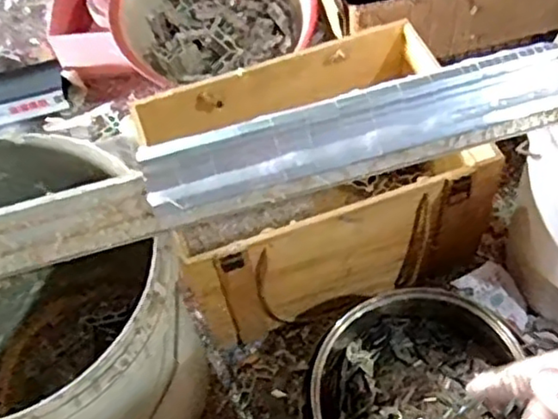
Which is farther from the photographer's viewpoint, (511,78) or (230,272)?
(230,272)

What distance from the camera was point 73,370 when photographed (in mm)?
839

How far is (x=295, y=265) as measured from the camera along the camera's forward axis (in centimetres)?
76.7

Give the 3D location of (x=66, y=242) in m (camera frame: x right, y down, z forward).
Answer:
(-0.177, 0.030, 0.564)

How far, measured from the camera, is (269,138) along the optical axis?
0.554m

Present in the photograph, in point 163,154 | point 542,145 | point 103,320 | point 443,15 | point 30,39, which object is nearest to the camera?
point 163,154

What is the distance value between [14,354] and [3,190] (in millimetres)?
238

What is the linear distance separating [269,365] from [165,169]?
0.395m

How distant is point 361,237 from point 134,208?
0.292 meters

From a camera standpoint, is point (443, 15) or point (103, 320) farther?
point (443, 15)

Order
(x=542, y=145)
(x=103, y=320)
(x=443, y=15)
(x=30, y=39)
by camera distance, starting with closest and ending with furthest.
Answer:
(x=542, y=145) → (x=103, y=320) → (x=443, y=15) → (x=30, y=39)

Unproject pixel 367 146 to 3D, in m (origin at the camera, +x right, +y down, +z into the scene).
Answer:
(0.075, -0.052, 0.558)

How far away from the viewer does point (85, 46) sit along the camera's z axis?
1.167m

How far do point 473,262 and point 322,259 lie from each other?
0.243 meters

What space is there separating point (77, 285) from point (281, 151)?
0.448 meters

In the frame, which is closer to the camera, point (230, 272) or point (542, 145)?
point (542, 145)

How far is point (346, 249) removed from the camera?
77.6 centimetres

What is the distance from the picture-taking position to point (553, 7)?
0.990 meters

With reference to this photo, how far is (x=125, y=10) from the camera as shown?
1055mm

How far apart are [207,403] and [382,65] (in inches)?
19.73

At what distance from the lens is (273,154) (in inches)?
21.83

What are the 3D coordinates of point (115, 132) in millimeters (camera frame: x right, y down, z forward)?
(-257, -119, 1080)

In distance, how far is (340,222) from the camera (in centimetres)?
72.4
